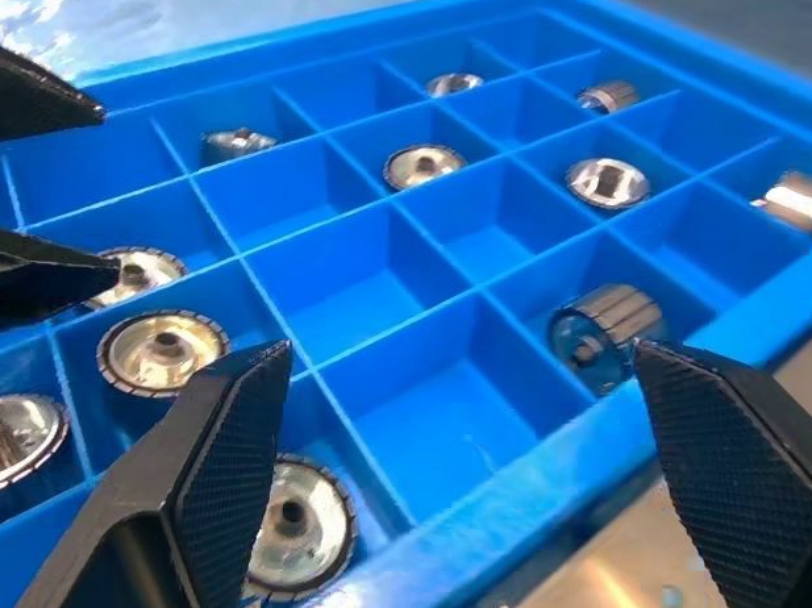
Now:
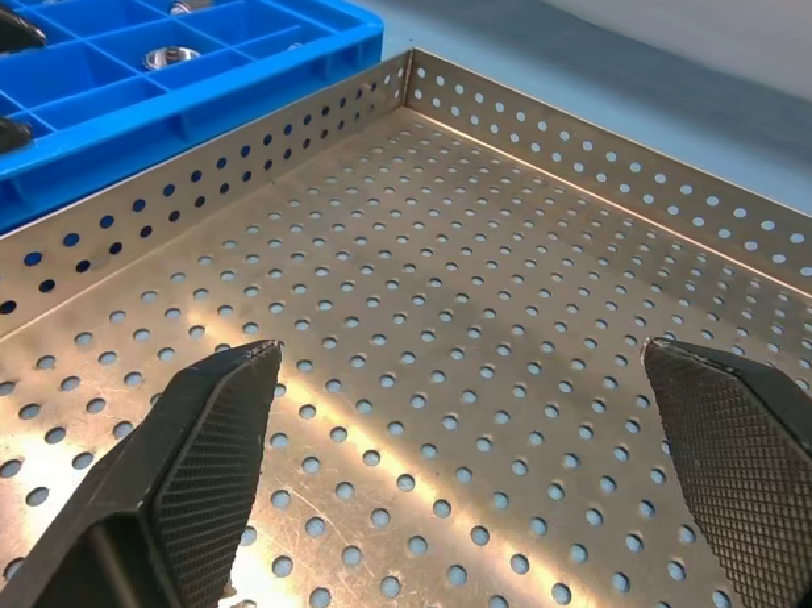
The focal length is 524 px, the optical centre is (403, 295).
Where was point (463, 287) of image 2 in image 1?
out of view
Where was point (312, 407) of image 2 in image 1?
out of view
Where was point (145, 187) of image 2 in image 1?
hidden
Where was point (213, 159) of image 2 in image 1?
hidden
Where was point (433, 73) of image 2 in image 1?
out of view
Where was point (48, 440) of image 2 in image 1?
out of view
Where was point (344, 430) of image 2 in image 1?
out of view
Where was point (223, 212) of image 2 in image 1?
hidden
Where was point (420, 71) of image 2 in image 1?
out of view
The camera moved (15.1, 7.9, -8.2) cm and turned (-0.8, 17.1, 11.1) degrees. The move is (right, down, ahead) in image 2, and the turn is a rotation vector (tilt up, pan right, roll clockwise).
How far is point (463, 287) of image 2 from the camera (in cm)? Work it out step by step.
Same point in image 1: out of view, so can't triangulate
Depth by eye ≈ 27.3 cm
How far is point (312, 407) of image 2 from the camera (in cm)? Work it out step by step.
Same point in image 1: out of view, so can't triangulate
Depth by eye ≈ 21.6 cm
